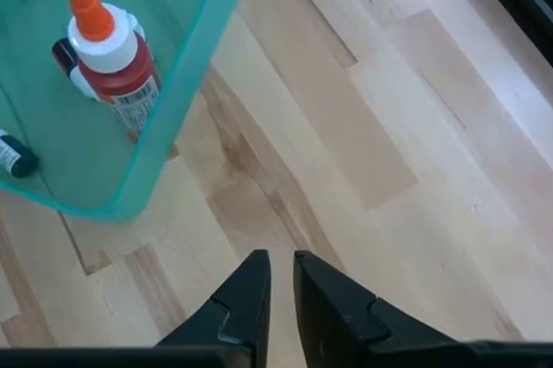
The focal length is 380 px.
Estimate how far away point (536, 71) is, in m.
0.277
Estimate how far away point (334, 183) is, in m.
0.254
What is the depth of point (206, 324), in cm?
6.6
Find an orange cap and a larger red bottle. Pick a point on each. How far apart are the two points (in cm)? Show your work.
Orange cap: at (95, 22), depth ≈ 15.8 cm
Larger red bottle: at (116, 65), depth ≈ 16.9 cm
Gap across the image ≈ 1.5 cm
Depth gap = 16.9 − 15.8 = 1.1 cm
Total distance = √(gap across the image² + depth gap²) = √(1.5² + 1.1²) = 1.9 cm
